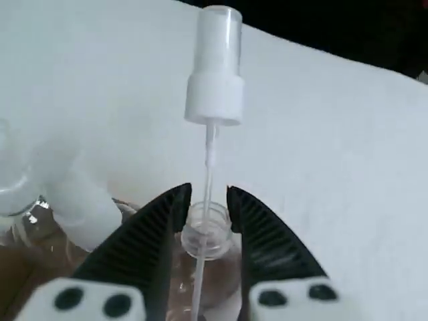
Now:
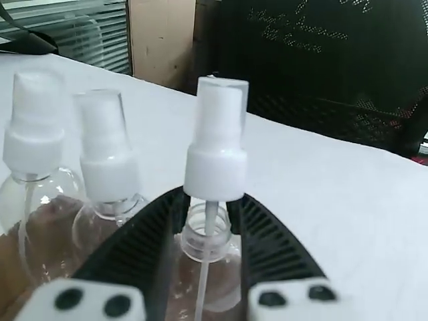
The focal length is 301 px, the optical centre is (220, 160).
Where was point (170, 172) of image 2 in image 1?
[161, 105]
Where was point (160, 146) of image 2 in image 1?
[148, 69]
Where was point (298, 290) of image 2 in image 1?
on the gripper
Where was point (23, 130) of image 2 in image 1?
out of view
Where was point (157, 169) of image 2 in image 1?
[147, 102]
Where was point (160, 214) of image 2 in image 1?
on the gripper
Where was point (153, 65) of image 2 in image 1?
out of view
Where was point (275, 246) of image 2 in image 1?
on the gripper
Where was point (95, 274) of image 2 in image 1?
on the gripper
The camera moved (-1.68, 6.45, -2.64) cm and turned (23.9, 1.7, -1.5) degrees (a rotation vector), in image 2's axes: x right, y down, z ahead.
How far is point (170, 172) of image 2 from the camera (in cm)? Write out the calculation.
Match in image 1: (161, 105)
Lens distortion: small
With the camera's turn undone = (161, 105) rotated by (-23.9, -1.7, 1.5) degrees = (151, 231)
Shift in y = 231 - 172 = 59 px
Pixels from centre = 231 - 160 = 71 px
Depth = (focal length * move down - pixels from centre * move ahead) / shift = (301 * 6.45 - 71 * (-2.64)) / 59 = (1941.45 - (-187.44)) / 59 = 2128.89 / 59 = 36.1 cm
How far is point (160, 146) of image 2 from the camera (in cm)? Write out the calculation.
Match in image 1: (148, 69)
Lens distortion: small
With the camera's turn undone = (148, 69) rotated by (-23.9, -1.7, 1.5) degrees = (142, 195)
Shift in y = 195 - 146 = 49 px
Pixels from centre = 195 - 160 = 35 px
Depth = (focal length * move down - pixels from centre * move ahead) / shift = (301 * 6.45 - 35 * (-2.64)) / 49 = (1941.45 - (-92.4)) / 49 = 2033.85 / 49 = 41.5 cm
